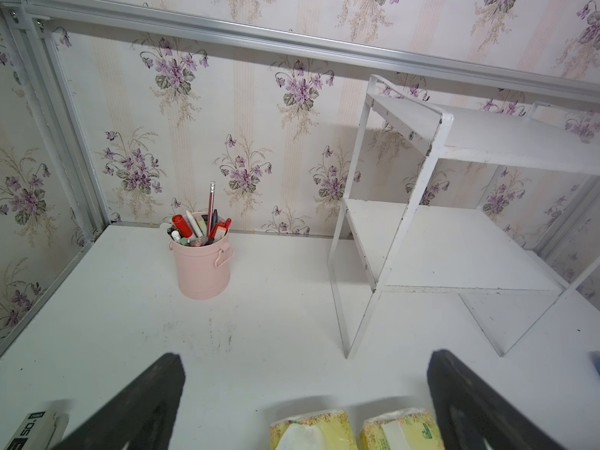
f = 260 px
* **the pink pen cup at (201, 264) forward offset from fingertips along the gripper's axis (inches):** 11.0
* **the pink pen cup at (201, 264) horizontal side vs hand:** left
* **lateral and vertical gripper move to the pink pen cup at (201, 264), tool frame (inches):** left by 6.8 and down by 6.5
